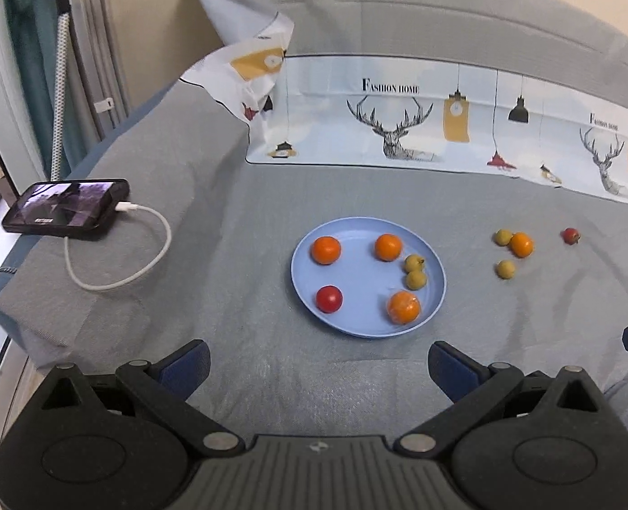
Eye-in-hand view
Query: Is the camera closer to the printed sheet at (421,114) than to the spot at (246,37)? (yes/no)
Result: No
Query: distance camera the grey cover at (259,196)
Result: 55.8 centimetres
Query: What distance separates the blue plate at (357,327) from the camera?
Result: 38.1 centimetres
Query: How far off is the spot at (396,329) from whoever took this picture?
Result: 37.7 centimetres
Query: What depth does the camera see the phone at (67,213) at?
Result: 26.2 centimetres
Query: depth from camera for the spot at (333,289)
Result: 39.1 centimetres
